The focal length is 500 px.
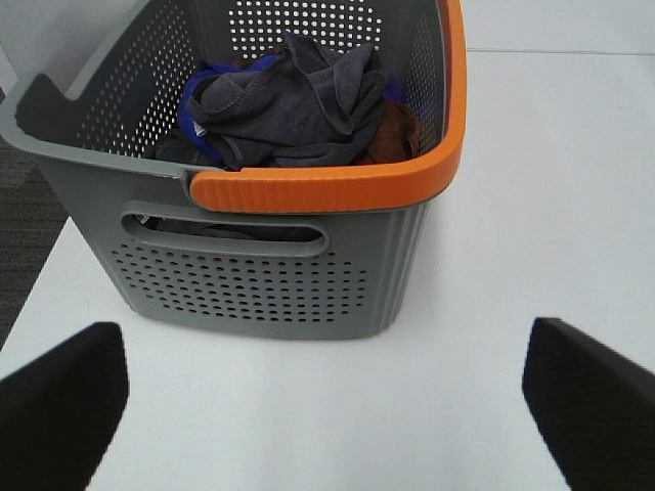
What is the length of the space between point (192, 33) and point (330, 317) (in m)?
0.36

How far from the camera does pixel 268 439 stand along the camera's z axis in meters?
0.35

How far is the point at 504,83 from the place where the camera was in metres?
0.66

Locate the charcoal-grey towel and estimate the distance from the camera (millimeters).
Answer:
[297, 101], 403 millimeters

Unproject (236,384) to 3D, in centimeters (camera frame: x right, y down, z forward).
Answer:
(-6.7, 12.1, 38.2)

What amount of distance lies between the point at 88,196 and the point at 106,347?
207 mm

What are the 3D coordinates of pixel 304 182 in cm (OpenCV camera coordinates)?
(-1.0, -2.0, 24.8)

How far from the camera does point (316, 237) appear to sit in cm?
30.9

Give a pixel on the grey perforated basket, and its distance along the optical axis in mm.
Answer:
[276, 276], 326 mm

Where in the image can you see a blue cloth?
(183, 113)

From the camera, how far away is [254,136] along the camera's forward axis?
1.352ft

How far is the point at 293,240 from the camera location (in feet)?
1.04

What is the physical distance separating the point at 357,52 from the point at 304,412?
316 mm

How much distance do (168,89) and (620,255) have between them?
18.10 inches

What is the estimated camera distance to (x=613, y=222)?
1.613 feet

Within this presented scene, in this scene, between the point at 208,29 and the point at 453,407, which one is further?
the point at 208,29

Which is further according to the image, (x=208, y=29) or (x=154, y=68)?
(x=208, y=29)

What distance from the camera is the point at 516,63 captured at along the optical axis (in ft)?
2.25

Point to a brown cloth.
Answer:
(395, 133)

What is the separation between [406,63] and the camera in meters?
0.55

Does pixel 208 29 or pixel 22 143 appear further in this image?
pixel 208 29
